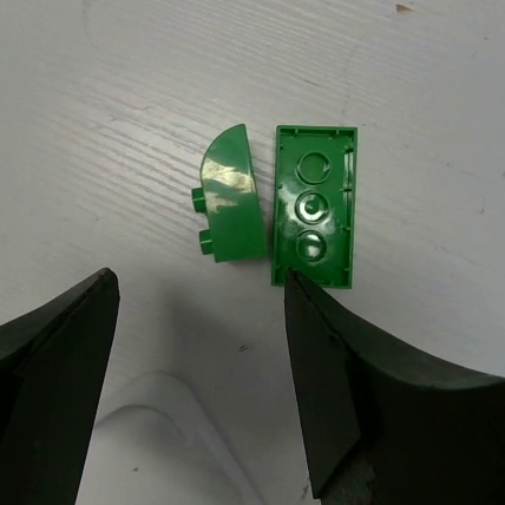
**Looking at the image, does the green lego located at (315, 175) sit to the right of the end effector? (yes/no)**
Yes

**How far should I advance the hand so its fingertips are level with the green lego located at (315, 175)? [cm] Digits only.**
5.3

